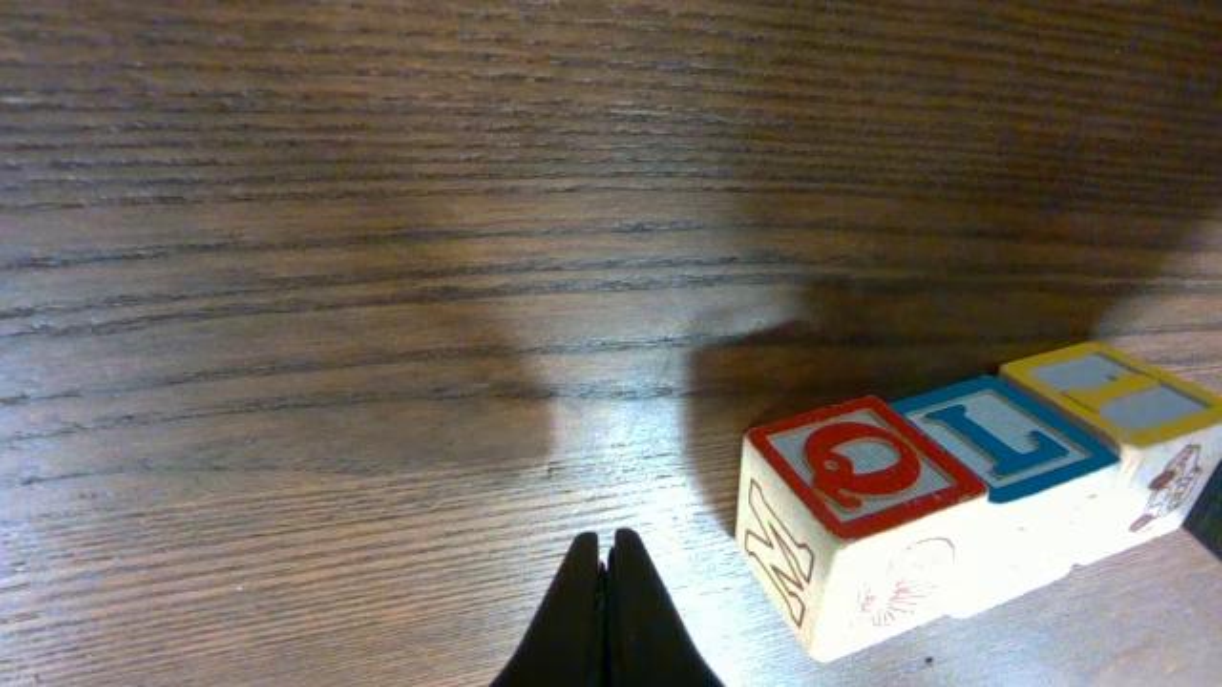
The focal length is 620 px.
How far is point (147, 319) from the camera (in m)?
0.074
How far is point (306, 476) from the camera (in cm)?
9.1
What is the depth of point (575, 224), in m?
0.087
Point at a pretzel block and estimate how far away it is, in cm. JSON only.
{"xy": [860, 499], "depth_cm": 10.0}
